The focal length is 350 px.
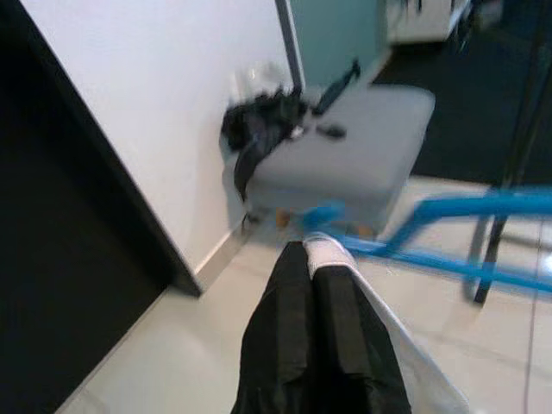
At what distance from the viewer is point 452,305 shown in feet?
3.100

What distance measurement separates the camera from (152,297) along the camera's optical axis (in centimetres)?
110.0

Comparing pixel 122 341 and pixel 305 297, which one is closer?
pixel 305 297

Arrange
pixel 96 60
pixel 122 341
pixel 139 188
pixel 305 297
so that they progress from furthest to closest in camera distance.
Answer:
pixel 122 341, pixel 139 188, pixel 96 60, pixel 305 297

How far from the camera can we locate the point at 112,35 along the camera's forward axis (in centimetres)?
75.7

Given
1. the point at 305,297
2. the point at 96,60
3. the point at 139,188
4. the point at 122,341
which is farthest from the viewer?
the point at 122,341

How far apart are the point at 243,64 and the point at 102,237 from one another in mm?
666

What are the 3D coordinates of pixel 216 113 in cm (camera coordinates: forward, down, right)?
(104.3, -27.1, -19.2)

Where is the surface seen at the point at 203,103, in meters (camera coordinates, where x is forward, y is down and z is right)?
(0.998, -0.286, -0.219)

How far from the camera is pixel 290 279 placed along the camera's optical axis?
7.6 cm

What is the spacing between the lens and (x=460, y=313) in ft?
3.042

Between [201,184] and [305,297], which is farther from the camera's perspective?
[201,184]

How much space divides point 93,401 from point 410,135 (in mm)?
1112

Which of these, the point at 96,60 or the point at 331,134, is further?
the point at 331,134

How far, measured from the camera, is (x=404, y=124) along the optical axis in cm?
100.2

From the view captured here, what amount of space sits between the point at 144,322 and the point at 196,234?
12.70 inches

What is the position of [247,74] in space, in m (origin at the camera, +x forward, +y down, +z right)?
(1.034, -0.384, -0.096)

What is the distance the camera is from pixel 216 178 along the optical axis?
109.2 centimetres

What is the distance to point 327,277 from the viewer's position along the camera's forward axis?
0.249 ft

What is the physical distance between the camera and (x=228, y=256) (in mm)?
1206

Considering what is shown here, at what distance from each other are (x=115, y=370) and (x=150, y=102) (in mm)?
742

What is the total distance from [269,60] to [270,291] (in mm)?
1263

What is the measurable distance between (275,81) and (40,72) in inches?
24.37
